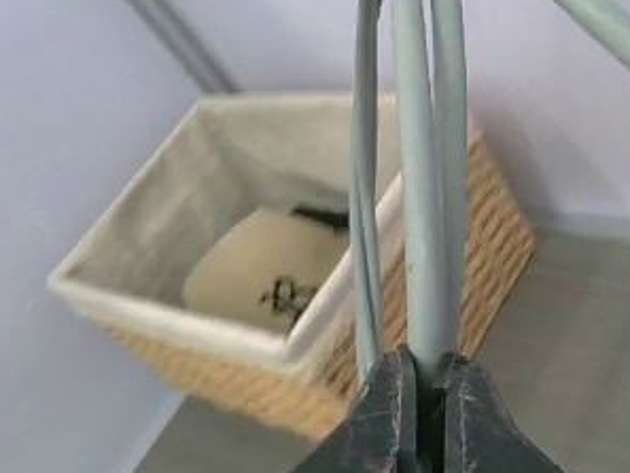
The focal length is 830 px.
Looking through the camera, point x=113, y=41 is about 87.8 centimetres away.
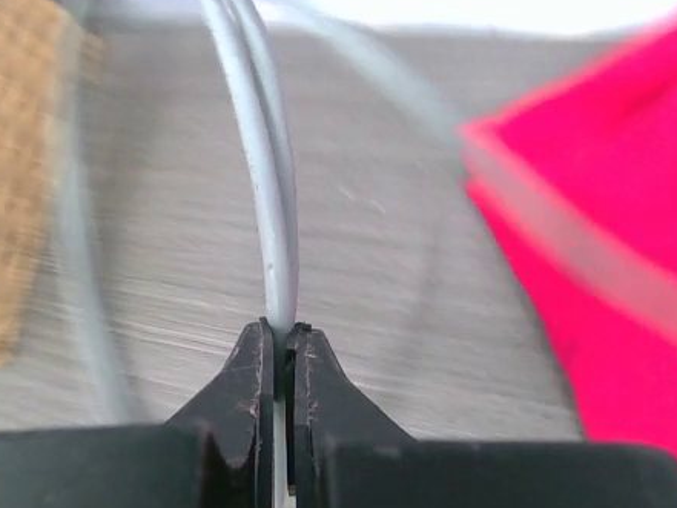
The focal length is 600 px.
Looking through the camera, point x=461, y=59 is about 35.0 centimetres away.
